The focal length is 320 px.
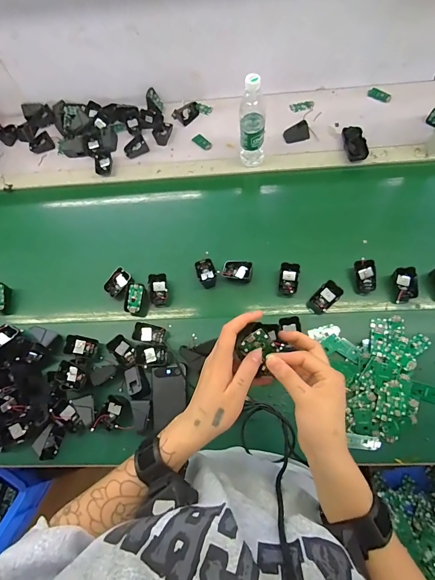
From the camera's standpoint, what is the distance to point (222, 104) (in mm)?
977

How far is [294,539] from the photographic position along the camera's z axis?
26.9 centimetres

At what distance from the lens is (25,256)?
0.86 m

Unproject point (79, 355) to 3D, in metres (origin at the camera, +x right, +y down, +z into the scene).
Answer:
(-0.304, 0.144, 0.708)

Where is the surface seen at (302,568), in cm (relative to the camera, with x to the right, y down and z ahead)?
(6.4, 20.8, 24.1)

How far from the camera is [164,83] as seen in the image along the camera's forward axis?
0.96 metres

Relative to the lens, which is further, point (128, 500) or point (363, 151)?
point (363, 151)

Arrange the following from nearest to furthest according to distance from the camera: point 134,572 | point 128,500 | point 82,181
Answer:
point 134,572
point 128,500
point 82,181

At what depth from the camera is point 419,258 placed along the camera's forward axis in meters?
0.76

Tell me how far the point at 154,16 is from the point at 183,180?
0.42 metres

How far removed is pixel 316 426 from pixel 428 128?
0.92 m

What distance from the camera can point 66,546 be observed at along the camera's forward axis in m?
0.31

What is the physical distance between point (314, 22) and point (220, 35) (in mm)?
259

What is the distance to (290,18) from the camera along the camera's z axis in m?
0.88

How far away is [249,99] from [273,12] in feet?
1.25

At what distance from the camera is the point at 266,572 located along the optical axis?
241 mm

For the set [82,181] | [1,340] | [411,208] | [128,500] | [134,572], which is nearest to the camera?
[134,572]

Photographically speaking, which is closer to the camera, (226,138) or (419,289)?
(419,289)

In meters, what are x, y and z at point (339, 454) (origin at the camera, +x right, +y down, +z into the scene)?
(0.126, 0.169, 0.331)

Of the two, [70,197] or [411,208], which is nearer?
[411,208]

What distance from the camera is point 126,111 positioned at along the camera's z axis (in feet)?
3.17

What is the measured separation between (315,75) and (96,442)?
1.13 meters

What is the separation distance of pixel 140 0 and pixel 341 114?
1.995ft
